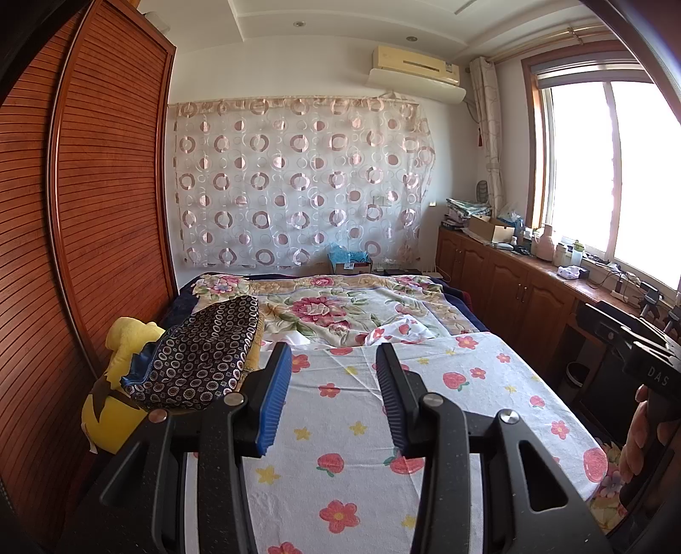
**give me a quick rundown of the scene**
It's a bedroom with a bed covered in flower-print bedding, seen past a pair of black gripper jaws. A tall reddish-brown slatted wardrobe stands on the left, and a low wooden cabinet with clutter on top runs under a bright window on the right. A sheer curtain with a circle pattern hangs on the far wall.

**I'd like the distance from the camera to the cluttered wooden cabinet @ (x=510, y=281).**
4.5ft

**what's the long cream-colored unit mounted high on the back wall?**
It's a wall-mounted air conditioner.

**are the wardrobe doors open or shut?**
The wardrobe doors are shut.

